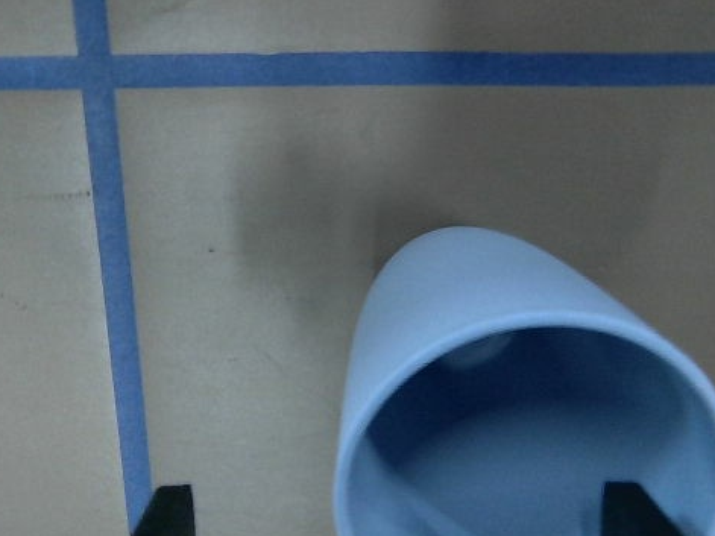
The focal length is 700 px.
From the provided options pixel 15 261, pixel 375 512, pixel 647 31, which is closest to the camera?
pixel 375 512

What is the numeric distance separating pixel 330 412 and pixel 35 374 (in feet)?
0.341

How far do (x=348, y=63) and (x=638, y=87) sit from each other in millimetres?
90

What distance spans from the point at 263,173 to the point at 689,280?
147 mm

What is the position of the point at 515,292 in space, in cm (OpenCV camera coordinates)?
(3.5, 0.5, 15.7)

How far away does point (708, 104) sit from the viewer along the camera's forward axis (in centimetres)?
21.8

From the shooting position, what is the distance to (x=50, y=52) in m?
0.210

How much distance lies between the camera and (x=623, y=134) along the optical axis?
0.724 feet

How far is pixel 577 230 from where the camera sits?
9.10 inches

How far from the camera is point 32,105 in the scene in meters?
0.215

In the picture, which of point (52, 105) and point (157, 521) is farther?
point (52, 105)

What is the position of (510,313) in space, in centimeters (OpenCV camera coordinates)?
(3.1, 0.9, 14.4)

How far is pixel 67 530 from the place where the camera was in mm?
268

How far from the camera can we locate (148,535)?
12.5 centimetres

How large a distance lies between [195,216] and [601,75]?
0.445 ft

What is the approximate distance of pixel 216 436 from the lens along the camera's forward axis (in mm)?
255

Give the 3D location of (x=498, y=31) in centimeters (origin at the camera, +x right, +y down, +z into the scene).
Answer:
(4.3, -7.2, 21.0)

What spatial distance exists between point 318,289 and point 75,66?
0.340ft

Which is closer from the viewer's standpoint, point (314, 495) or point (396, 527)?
point (396, 527)

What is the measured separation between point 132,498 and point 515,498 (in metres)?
0.149

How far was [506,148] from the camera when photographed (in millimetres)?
222

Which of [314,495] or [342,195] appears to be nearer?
[342,195]

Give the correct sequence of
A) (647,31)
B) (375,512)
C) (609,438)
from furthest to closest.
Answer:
(647,31), (609,438), (375,512)
